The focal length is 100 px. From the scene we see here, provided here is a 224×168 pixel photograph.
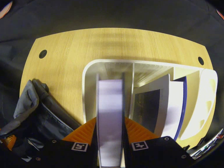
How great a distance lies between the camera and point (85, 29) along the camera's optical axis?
1.241 feet

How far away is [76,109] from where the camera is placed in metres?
0.318

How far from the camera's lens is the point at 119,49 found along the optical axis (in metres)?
0.350

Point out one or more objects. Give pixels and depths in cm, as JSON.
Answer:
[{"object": "upright book", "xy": [109, 113], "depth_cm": 12.3}, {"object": "schoolbag", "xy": [36, 113], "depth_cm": 27.4}]

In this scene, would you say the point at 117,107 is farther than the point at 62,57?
No

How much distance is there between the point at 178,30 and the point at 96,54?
409 millimetres

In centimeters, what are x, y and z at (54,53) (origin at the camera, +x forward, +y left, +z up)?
(36.2, 27.2, 16.5)

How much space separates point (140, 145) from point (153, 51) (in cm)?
38.1

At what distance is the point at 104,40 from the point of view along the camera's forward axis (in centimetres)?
36.2

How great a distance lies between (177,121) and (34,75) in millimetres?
537

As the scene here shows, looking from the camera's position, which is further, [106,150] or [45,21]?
[45,21]

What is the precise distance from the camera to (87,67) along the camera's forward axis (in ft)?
0.488

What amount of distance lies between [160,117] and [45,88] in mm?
398

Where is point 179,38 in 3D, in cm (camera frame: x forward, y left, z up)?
(35.1, -37.1, 27.2)

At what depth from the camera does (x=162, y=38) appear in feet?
1.163

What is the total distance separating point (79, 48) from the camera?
0.360 metres

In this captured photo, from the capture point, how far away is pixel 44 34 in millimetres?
352

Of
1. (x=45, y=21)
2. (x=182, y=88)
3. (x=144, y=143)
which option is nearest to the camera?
(x=144, y=143)
